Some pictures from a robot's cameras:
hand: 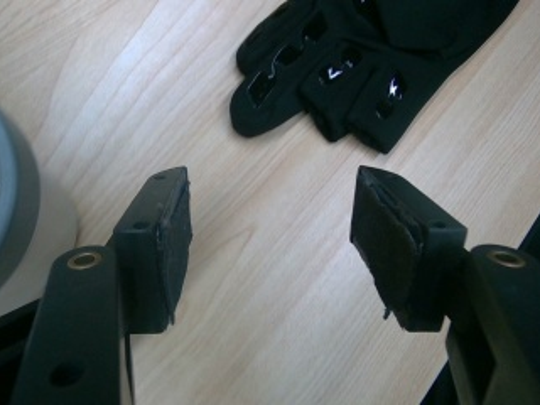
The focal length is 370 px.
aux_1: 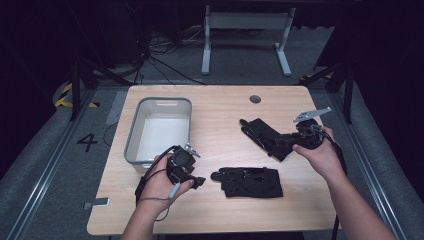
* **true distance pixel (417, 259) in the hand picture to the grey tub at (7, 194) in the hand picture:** 10 cm
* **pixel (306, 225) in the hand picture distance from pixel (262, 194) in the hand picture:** 3 cm
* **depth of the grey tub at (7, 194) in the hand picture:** 8 cm
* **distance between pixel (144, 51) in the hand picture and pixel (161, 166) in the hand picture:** 6 cm
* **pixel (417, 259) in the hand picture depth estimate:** 8 cm
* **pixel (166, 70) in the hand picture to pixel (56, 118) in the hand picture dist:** 6 cm
